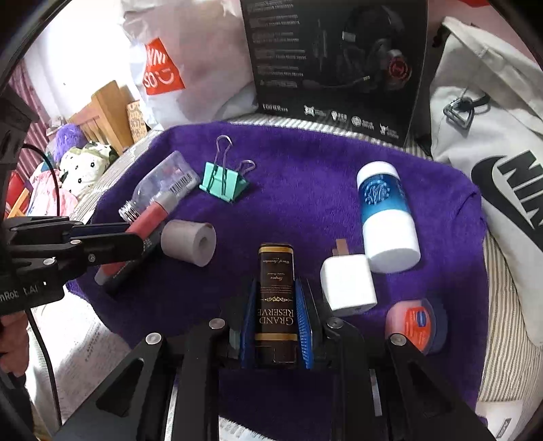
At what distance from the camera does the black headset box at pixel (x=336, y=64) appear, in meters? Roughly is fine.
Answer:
Around 0.17 m.
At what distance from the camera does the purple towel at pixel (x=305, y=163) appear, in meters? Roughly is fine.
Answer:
Around 0.18 m.
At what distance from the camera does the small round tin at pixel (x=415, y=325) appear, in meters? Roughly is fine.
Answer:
Around 0.08 m.
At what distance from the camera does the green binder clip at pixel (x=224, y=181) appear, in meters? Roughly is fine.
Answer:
Around 0.17 m.
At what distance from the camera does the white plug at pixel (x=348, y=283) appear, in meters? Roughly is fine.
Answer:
Around 0.10 m.
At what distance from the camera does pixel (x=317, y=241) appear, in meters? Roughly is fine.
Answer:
Around 0.14 m.
